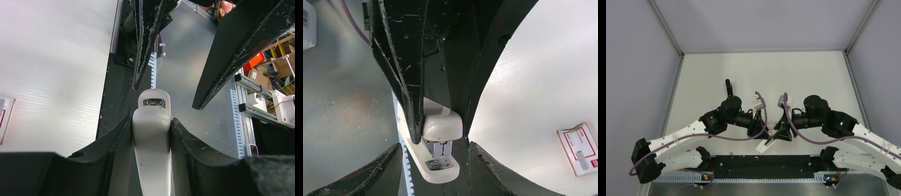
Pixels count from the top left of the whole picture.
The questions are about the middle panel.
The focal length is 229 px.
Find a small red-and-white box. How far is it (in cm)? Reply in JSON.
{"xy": [582, 149], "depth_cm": 31.4}
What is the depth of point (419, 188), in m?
0.400
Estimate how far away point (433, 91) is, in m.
0.436
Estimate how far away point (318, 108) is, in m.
0.541
